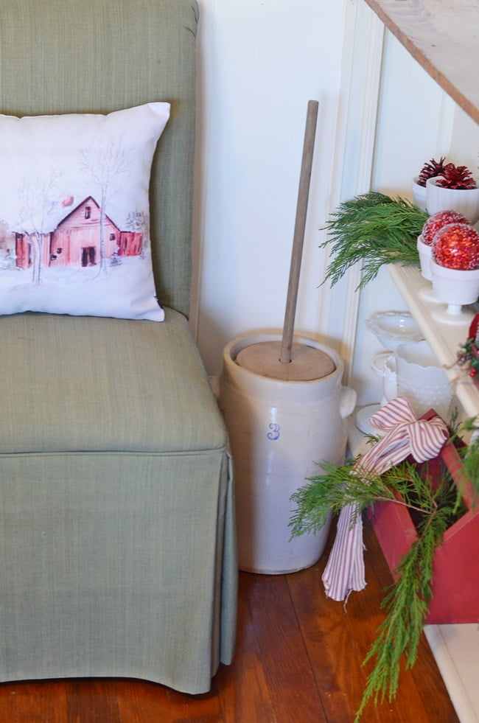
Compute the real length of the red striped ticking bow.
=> Somewhere around 0.27 m.
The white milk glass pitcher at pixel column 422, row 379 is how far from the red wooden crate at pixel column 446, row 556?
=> It comes to 0.33 m.
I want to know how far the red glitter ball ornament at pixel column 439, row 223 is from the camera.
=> The camera is 1.67 m from the red glitter ball ornament at pixel column 439, row 223.
